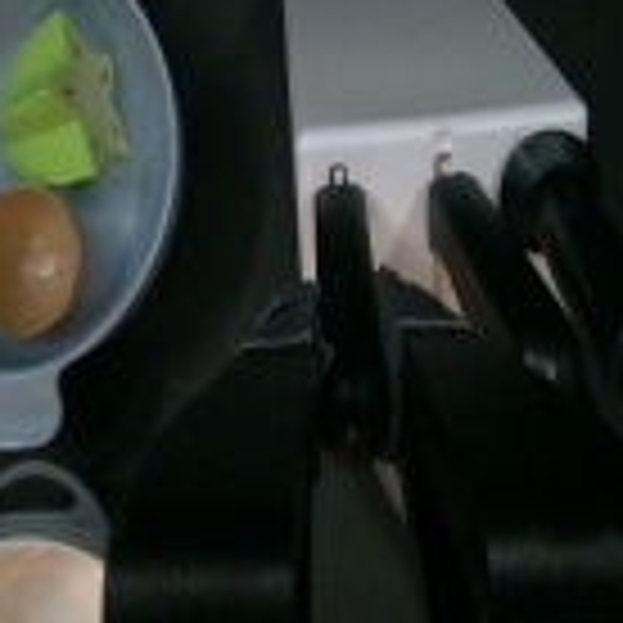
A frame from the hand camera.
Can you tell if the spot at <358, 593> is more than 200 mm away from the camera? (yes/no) yes
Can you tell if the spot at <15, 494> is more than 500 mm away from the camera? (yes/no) no
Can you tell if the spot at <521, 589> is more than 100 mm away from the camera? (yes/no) no
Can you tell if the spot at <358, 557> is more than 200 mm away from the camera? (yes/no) yes
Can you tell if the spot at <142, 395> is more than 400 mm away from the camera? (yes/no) no
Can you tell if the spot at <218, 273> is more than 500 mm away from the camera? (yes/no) no
